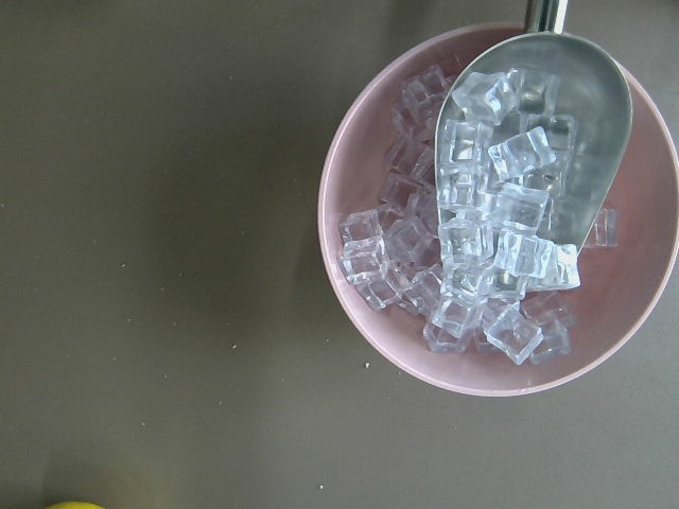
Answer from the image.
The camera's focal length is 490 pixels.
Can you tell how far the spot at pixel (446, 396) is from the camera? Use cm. 37.0 cm
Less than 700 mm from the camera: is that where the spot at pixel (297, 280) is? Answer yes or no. yes
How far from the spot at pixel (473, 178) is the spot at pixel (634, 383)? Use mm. 238 mm
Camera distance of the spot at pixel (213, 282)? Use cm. 35.3 cm
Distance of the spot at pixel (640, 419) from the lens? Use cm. 38.0 cm
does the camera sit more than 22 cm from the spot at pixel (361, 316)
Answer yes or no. yes
